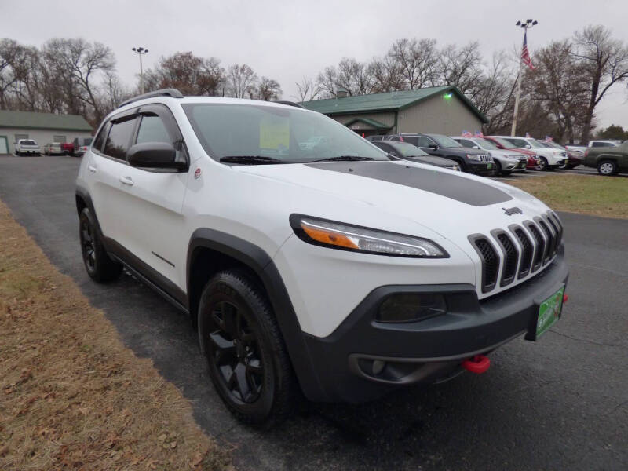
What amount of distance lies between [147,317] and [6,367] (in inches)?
40.2

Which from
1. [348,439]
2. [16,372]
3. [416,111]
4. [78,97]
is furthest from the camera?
[78,97]

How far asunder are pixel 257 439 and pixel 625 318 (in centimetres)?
329

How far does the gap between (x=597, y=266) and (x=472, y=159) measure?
33.6 ft

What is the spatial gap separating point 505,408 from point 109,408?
2202 mm

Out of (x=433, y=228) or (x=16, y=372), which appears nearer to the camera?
(x=433, y=228)

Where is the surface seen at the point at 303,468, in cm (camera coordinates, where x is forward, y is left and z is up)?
(187, 5, -107)

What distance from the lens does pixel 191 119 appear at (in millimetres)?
2574

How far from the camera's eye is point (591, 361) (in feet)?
9.15

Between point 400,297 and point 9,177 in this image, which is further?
point 9,177

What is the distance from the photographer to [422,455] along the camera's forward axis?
6.38ft

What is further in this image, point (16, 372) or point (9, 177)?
point (9, 177)

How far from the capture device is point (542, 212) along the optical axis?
224cm

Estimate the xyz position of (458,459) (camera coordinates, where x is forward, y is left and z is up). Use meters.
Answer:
(1.92, -0.68, -1.06)

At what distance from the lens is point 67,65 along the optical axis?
2207 inches

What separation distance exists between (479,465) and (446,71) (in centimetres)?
5972

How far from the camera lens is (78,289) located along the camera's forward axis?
158 inches

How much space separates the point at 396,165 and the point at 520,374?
5.22ft

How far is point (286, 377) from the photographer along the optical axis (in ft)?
5.98

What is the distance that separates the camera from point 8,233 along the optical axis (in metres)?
6.26

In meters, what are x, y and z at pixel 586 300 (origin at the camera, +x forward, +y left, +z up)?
(3.87, -2.60, -0.62)

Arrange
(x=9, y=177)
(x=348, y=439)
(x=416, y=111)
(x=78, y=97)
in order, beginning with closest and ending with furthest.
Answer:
(x=348, y=439), (x=9, y=177), (x=416, y=111), (x=78, y=97)

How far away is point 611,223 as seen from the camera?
7.55 metres
